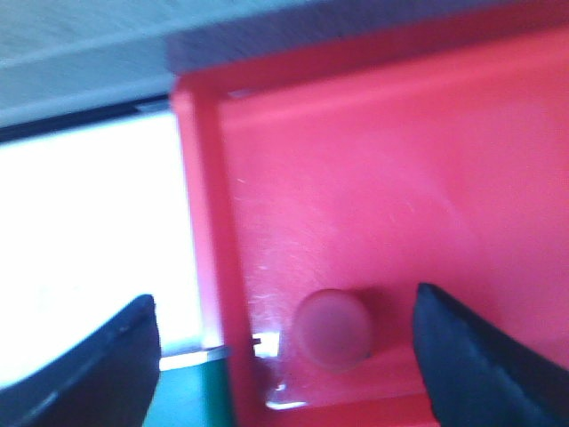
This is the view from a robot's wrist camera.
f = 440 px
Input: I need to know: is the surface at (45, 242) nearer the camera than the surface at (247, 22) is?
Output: no
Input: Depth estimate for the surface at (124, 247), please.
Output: Its depth is about 31.2 centimetres.
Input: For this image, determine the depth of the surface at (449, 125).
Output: Its depth is about 30.4 centimetres.
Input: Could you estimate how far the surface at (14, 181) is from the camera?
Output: The camera is 33.2 centimetres from the surface at (14, 181).
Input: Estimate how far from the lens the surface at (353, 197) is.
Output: Roughly 30.2 centimetres.
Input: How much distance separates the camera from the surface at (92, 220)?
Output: It's roughly 31.9 centimetres from the lens.
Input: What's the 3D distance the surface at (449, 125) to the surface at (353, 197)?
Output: ~8.3 centimetres
